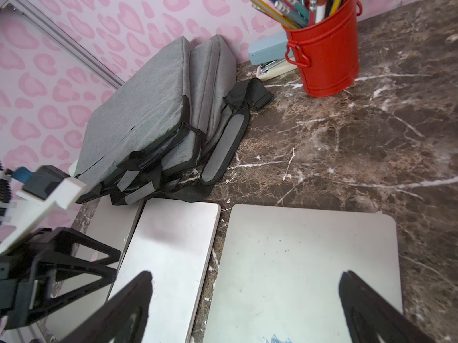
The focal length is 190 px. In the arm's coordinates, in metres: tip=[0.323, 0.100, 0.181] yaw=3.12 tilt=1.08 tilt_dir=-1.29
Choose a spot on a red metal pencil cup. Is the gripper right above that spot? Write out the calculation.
Red metal pencil cup: pixel (323, 44)
Spot straight below the gripper: (318, 289)
Offset right in the picture: about 0.074 m
Offset up in the picture: about 0.264 m
Picture right, in the arm's axes = (cos(yaw), sin(yaw)) = (cos(3.12), sin(3.12)) = (-1.000, 0.022)
Picture up, in the arm's axes = (-sin(yaw), cos(yaw)) = (-0.022, -1.000)
Move = offset right * picture right + offset up * picture up = 0.074 * (-1.000, 0.022) + 0.264 * (-0.022, -1.000) = (-0.080, -0.262) m
Target = tip + move = (0.323, 0.100) + (-0.080, -0.262) = (0.243, -0.162) m
Distance to move = sqrt((-0.080)^2 + (-0.262)^2) = 0.274 m
Lined up (within 0.02 m)? 0.274 >= 0.02, so no
